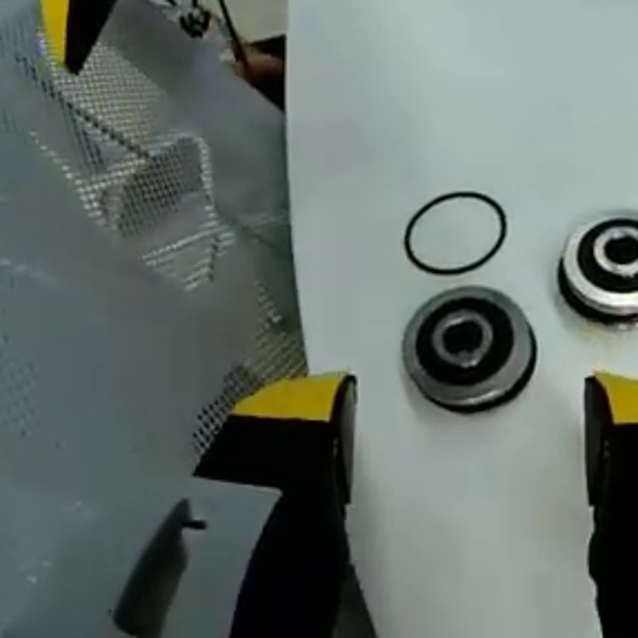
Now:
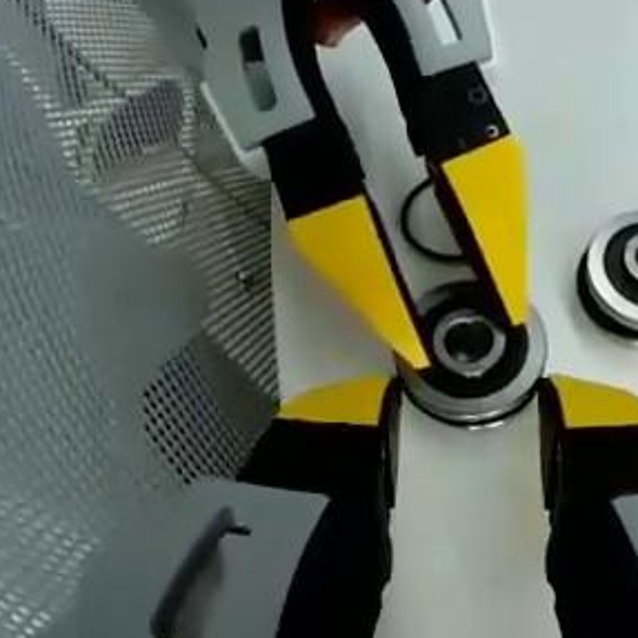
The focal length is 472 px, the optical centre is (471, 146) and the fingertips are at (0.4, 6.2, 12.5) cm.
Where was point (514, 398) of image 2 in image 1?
[505, 382]
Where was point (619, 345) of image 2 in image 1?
[599, 329]
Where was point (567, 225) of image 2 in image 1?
[544, 229]
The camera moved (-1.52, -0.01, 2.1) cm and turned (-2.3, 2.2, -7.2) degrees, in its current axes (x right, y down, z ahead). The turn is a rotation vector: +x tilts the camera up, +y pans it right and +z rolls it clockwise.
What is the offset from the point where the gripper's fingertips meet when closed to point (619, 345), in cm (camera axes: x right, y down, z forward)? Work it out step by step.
Match in image 1: (599, 329)
Lens distortion: too large to triangulate
Estimated depth ≈ 13.3 cm
Right of the camera ≈ 4.6 cm
Down from the camera ≈ 6.2 cm
Offset = (right, down, depth) - fingertips = (4.6, 6.2, 13.3) - (0.4, 6.2, 12.5) = (4.2, 0.0, 0.8) cm
Between the fingers? maybe
